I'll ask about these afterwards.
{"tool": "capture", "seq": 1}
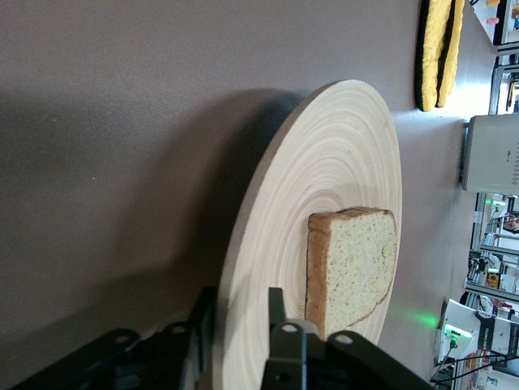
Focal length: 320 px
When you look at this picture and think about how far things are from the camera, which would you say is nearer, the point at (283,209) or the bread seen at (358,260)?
The point at (283,209) is the nearer one.

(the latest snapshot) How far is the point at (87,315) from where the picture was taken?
Looks like 14.2 centimeters.

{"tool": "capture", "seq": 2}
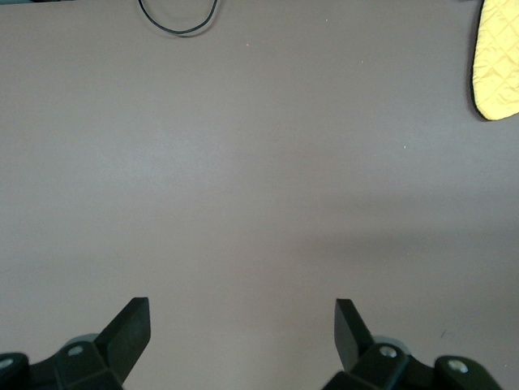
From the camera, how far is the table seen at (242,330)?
Somewhere near 62.8 centimeters.

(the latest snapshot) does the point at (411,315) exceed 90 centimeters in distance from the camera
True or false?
false

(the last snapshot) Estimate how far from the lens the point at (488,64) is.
Roughly 57.0 centimeters from the viewpoint.

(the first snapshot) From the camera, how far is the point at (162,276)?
The depth is 17.1 centimeters.

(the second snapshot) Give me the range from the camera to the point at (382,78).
The point at (382,78) sits about 59.0 centimeters away.

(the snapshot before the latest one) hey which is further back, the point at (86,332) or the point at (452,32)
Farther: the point at (452,32)

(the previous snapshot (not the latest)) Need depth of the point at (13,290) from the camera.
About 11.9 centimeters from the camera.

